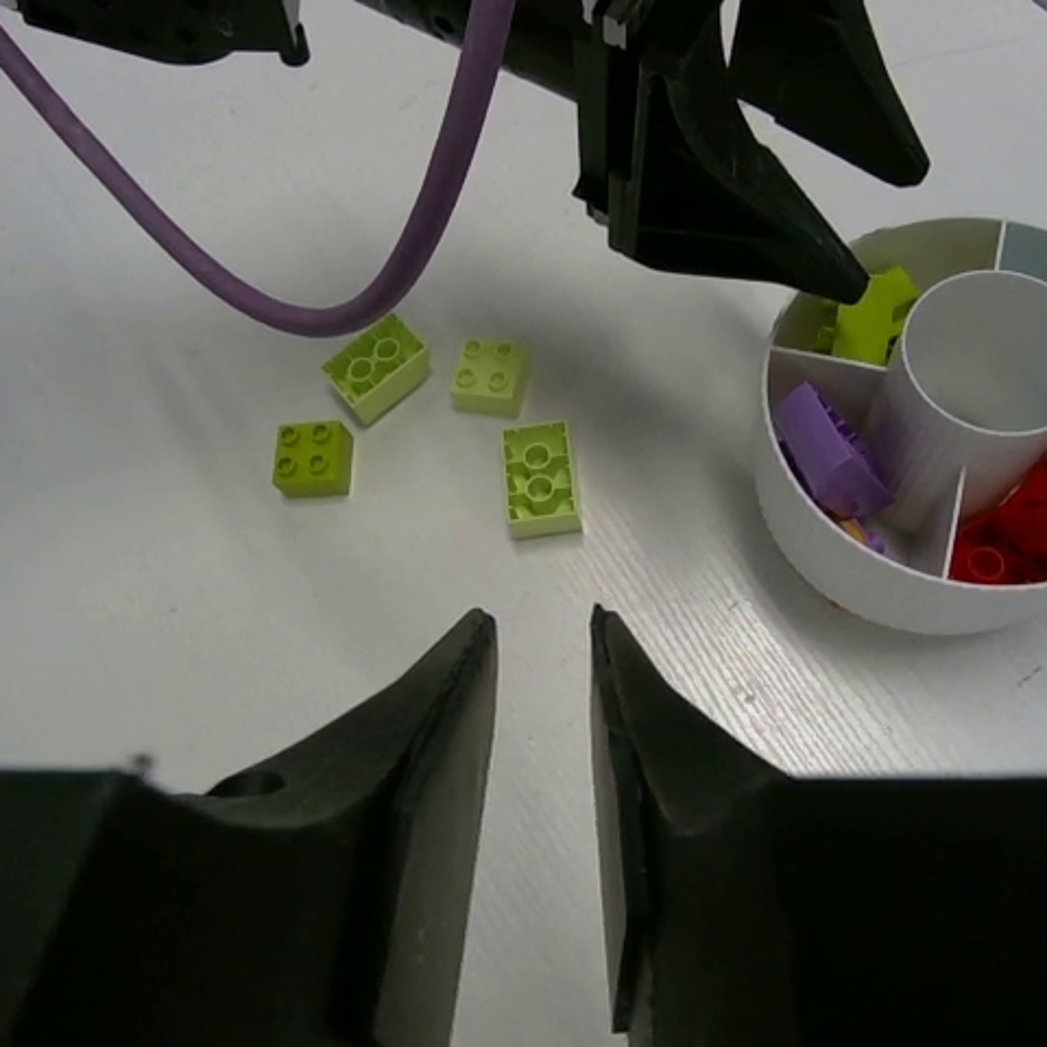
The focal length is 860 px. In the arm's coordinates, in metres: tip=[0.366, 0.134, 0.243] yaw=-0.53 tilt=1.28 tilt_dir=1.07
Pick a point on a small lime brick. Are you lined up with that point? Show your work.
Small lime brick: at (313, 452)
Spot straight below the gripper: (618, 782)
Gap right in the picture ~ -0.143 m
Gap up in the picture ~ 0.151 m
Picture right, in the arm's axes = (cos(yaw), sin(yaw)) = (cos(-0.53), sin(-0.53)) = (0.863, -0.506)
Picture up, in the arm's axes = (-sin(yaw), cos(yaw)) = (0.506, 0.863)
Move = gap right * picture right + gap up * picture up = -0.143 * (0.863, -0.506) + 0.151 * (0.506, 0.863) = (-0.047, 0.203) m
Target = tip + move = (0.366, 0.134) + (-0.047, 0.203) = (0.319, 0.337) m
Length of the move = sqrt((-0.047)**2 + 0.203**2) = 0.208 m
Lined up (within 0.02 m)? 0.208 >= 0.02, so no
